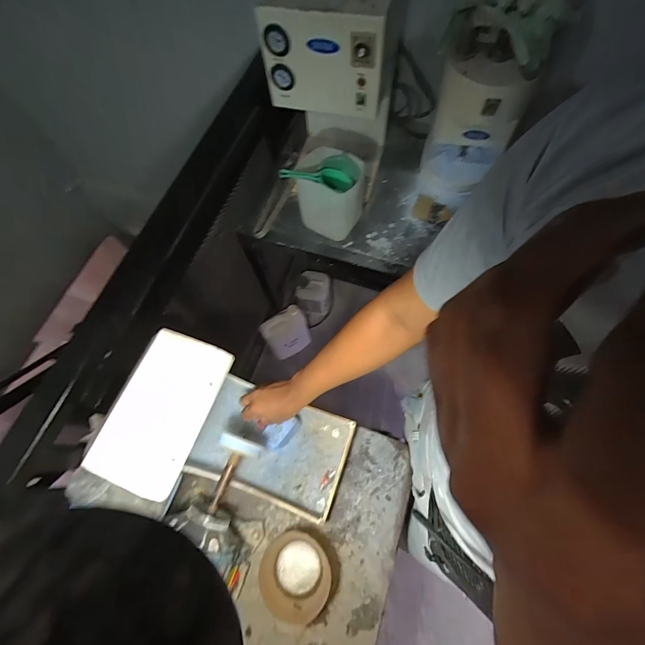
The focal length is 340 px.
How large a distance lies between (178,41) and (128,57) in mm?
313

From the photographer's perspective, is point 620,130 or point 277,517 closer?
point 620,130

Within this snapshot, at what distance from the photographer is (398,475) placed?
67.2 cm

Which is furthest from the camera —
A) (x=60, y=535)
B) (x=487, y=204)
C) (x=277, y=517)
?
(x=277, y=517)

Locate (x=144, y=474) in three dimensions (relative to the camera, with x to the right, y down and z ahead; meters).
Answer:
(-0.211, 0.180, 0.396)

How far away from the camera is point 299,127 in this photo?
0.91m

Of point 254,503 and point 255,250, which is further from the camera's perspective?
point 255,250

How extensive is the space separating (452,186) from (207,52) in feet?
2.23

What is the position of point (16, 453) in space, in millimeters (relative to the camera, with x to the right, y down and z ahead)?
(-1304, 558, 1429)

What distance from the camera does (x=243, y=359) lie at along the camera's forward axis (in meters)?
1.60

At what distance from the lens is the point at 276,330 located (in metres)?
1.33

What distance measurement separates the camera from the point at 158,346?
17.38 inches

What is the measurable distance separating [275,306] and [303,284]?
5.85 inches

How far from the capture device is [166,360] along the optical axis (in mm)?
435

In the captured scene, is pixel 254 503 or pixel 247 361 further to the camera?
pixel 247 361

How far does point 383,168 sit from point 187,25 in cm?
55.3

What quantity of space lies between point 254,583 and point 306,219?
772 mm

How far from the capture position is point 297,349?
146.6 centimetres

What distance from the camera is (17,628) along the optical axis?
120 millimetres

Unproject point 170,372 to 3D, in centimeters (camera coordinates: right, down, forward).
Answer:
(-19.6, 6.5, 43.2)

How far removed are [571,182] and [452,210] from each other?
2.459 feet

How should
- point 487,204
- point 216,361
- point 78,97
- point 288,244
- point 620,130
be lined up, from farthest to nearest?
point 78,97
point 288,244
point 216,361
point 487,204
point 620,130

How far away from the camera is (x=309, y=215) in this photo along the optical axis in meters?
0.82
